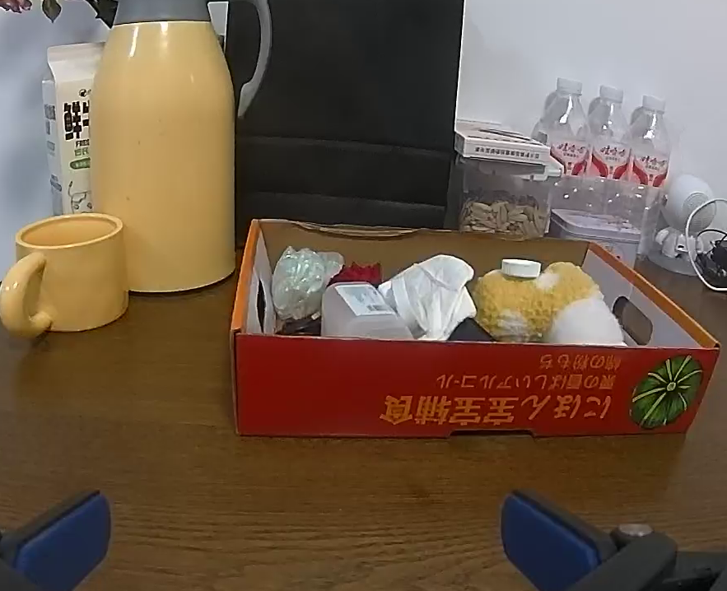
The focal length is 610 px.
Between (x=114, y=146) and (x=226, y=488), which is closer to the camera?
(x=226, y=488)

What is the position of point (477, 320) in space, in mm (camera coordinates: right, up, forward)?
(85, -18, 453)

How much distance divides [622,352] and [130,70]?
449 millimetres

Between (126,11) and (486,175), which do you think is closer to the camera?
(126,11)

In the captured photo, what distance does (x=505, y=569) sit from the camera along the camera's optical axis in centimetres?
28.2

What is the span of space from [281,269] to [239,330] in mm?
177

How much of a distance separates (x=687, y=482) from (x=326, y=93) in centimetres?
51.9

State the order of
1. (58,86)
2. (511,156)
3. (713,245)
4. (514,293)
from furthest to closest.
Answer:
(713,245) > (511,156) > (58,86) > (514,293)

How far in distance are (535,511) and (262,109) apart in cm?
60.9

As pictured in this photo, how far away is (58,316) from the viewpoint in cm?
46.3

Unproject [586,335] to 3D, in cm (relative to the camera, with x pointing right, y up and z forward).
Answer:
(15.2, -2.5, 39.8)

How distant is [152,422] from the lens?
0.372 metres

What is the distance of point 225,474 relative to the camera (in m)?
0.333

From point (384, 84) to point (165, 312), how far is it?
0.337 metres

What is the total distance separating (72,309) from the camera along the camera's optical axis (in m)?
0.465

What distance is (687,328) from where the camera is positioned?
42.2 cm

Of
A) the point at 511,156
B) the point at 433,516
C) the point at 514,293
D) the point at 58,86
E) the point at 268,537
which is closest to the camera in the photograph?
the point at 268,537

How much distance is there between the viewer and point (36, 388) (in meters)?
0.395

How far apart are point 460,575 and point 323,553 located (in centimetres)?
6.9

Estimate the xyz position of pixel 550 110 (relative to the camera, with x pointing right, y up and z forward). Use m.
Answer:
(0.247, 0.243, 0.758)

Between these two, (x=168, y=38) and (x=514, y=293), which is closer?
(x=514, y=293)

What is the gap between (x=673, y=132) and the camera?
0.785 meters

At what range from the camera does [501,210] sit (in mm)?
686
